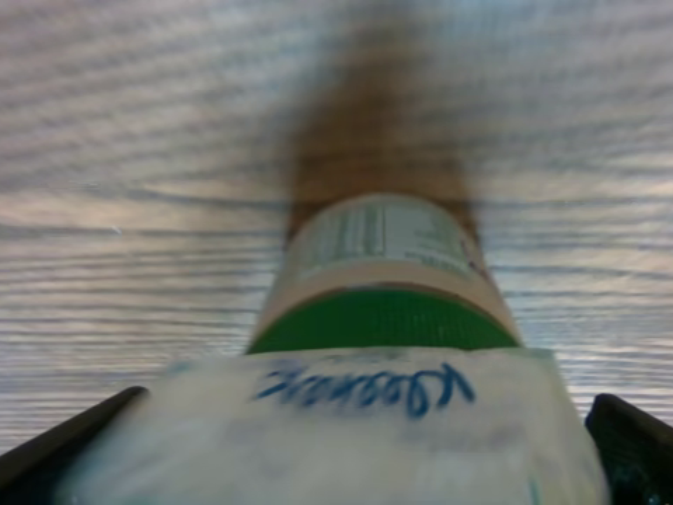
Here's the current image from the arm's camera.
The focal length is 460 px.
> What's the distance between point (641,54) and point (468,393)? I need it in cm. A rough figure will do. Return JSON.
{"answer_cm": 11}
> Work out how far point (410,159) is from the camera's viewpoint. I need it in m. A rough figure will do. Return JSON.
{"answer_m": 0.13}
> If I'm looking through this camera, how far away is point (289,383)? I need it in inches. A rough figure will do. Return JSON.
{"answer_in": 3}
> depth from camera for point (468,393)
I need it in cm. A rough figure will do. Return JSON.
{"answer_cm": 6}
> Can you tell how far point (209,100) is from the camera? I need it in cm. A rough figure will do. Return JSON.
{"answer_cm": 13}
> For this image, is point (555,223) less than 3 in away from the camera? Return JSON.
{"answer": false}
